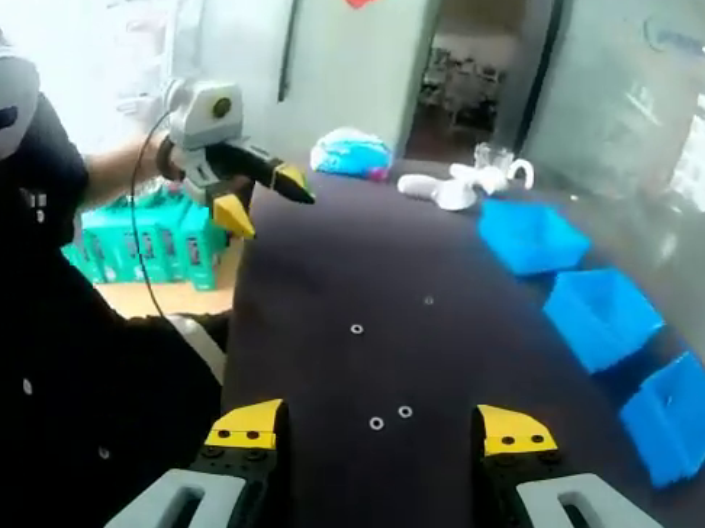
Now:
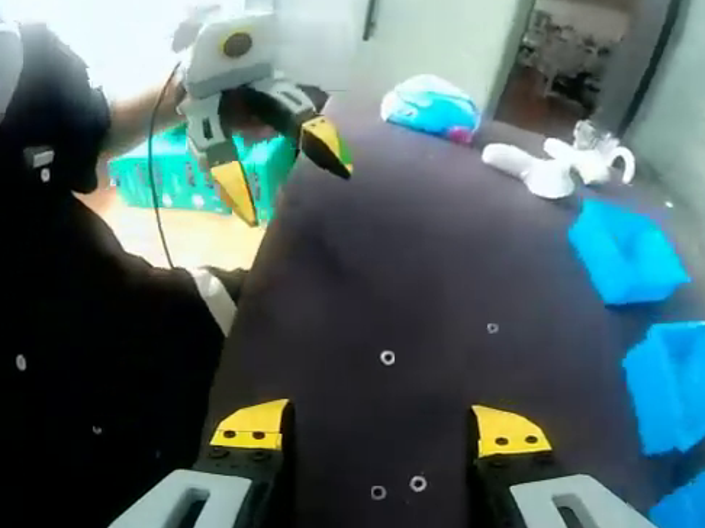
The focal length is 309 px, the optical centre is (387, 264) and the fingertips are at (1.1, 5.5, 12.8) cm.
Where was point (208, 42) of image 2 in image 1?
[201, 104]
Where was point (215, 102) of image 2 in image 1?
[202, 154]
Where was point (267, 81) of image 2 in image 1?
[239, 139]
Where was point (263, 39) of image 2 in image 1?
[236, 104]
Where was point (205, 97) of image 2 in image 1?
[194, 150]
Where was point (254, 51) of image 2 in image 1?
[231, 113]
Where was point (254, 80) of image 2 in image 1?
[229, 138]
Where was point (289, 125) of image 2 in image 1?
[263, 171]
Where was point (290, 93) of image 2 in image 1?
[258, 147]
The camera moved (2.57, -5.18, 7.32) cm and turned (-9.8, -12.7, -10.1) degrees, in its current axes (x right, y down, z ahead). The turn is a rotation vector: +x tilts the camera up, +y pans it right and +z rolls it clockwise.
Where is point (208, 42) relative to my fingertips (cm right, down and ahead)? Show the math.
In image 1: (201, 104)
Lens distortion: too large to triangulate
Depth ≈ 14.9 cm
Right of the camera ≈ -12.9 cm
Down from the camera ≈ -15.9 cm
From the fingertips = (right, down, depth) - fingertips = (-12.9, -15.9, 14.9) - (1.1, 5.5, 12.8) = (-14.0, -21.4, 2.1) cm
Would the fingertips close on that exact spot? no
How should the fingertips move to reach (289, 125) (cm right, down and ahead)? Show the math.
In image 1: (263, 171)
Lens distortion: too large to triangulate
Depth ≈ 21.6 cm
Right of the camera ≈ -7.7 cm
Down from the camera ≈ -10.9 cm
From the fingertips = (right, down, depth) - fingertips = (-7.7, -10.9, 21.6) - (1.1, 5.5, 12.8) = (-8.8, -16.4, 8.8) cm
Would the fingertips close on that exact spot? no
